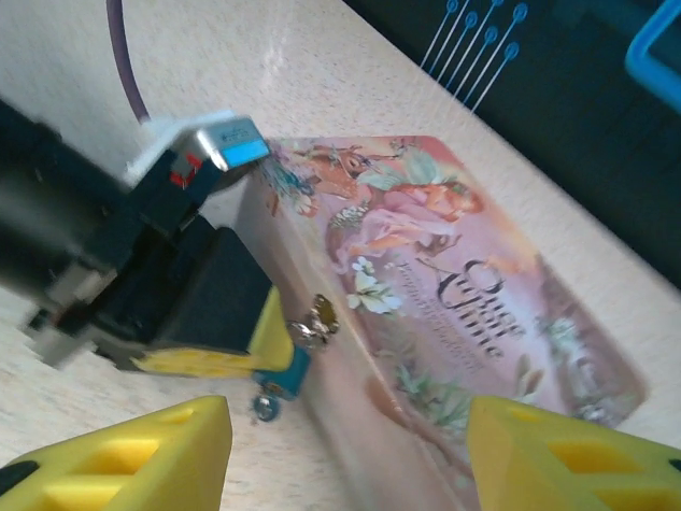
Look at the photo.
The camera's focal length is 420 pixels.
Q: Distance of the spot at x=609, y=164 from camera < 300mm? (Y/N)
A: N.
Q: Using depth, how far is the spot at x=355, y=254 from the spot at x=279, y=185?
A: About 62mm apart.
Q: Which one is more distant from the lens: the spot at x=279, y=185 or the spot at x=555, y=108?
A: The spot at x=555, y=108 is further.
Q: For the spot at x=355, y=254 and the spot at x=102, y=80, whose distance to the camera is larger?
A: The spot at x=102, y=80, I'd say.
Q: Say how far the spot at x=102, y=80 is from the spot at x=609, y=164.
A: Best guess: 568mm.
